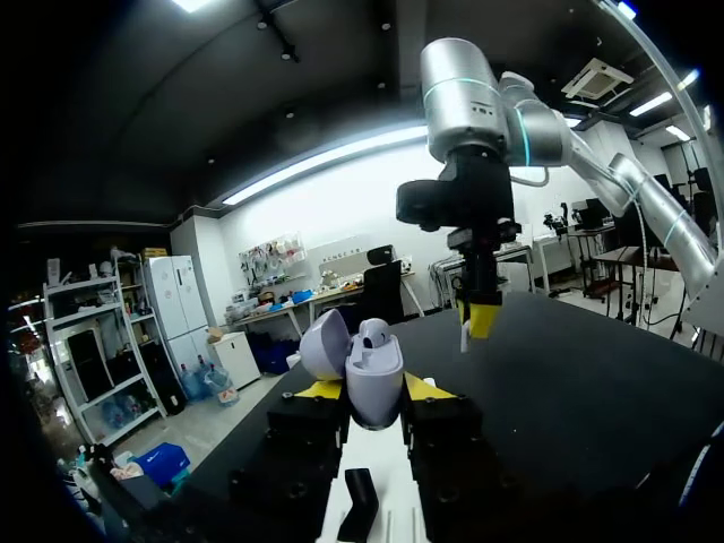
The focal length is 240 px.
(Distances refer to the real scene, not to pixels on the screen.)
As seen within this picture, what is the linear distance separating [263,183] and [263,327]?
6.767ft

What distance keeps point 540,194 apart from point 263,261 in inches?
168.18

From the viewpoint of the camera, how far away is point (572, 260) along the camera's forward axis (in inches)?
107.33

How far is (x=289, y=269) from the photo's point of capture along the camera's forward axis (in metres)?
3.296

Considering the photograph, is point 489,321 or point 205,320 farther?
point 205,320

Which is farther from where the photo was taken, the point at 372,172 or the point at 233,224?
the point at 233,224

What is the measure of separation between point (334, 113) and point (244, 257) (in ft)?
8.344

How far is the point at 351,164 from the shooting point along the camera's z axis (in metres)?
3.125

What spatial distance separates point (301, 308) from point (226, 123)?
9.043ft

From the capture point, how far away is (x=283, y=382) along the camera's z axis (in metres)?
0.474

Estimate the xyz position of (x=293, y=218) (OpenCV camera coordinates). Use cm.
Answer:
(-125.4, -97.0, 327.3)

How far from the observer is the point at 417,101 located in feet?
8.231

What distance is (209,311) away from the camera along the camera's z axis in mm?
2867

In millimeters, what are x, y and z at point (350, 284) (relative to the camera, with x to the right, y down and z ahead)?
(-350, -3, 2913)

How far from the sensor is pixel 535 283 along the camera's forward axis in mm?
2910

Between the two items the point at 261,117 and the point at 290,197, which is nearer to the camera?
the point at 261,117

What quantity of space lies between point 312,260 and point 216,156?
7.604 feet

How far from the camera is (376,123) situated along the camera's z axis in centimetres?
261.7

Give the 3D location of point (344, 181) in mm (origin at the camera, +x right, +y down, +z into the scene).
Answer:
(-487, -1468, 3154)

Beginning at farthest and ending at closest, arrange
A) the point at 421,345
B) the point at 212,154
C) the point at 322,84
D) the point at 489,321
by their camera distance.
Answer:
the point at 212,154 → the point at 322,84 → the point at 421,345 → the point at 489,321

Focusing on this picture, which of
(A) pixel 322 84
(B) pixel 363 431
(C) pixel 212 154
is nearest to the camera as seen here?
(B) pixel 363 431

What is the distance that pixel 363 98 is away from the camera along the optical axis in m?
2.544

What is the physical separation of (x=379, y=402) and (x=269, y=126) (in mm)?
3637
